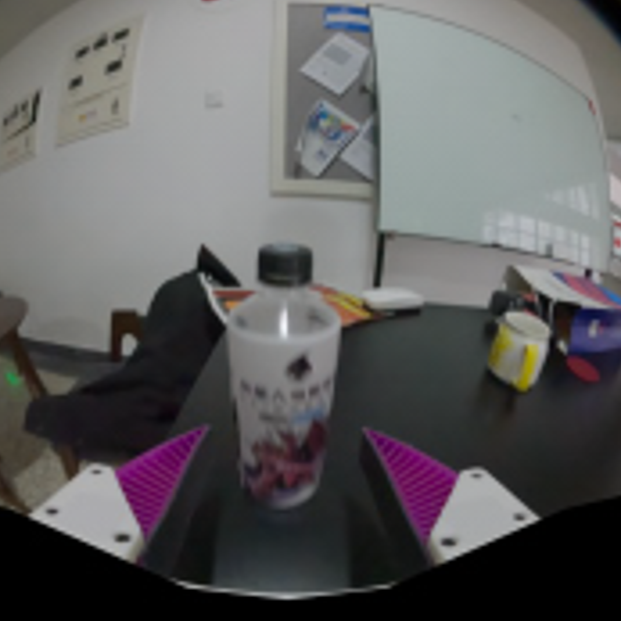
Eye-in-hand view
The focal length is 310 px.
For the log: distance between point (220, 231) and point (288, 292) in cm? No need to be exact. Digits only.
129

For the log: distance between point (55, 292) and point (400, 73) in cm? No need to be exact. Digits only.
210

For the log: distance between point (138, 156) and point (156, 217) in cm? No need to be exact. Digits only.
33

Between point (288, 292) and point (156, 217), which is nearer the lens?
point (288, 292)

From where this photo was taken, how far away is point (220, 231) in cm? No need to be exact. Digits only.
135

